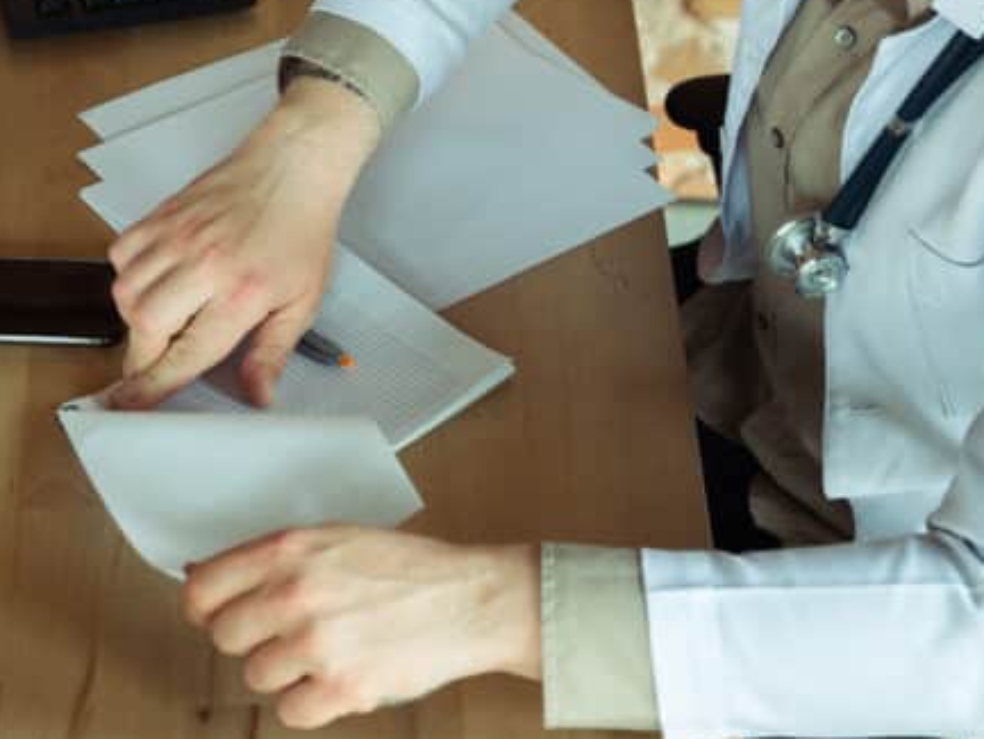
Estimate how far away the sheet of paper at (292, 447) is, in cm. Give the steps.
Endpoints: (136, 555), (504, 357)
Actual size ≈ 21.8 cm
Size in pixels = √((504 − 136)² + (555 − 357)²) = 418 px
Focal length ≈ 2330 px
Depth = focal length × actual size ÷ size in pixels = 2330 × 21.8 ÷ 418 = 121.5 cm
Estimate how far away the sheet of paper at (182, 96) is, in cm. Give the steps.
Endpoints: (82, 123), (280, 55)
Actual size ≈ 13.4 cm
Size in pixels = √((280 − 82)² + (123 − 55)²) = 209 px
Depth = focal length × actual size ÷ size in pixels = 2330 × 13.4 ÷ 209 = 149.4 cm
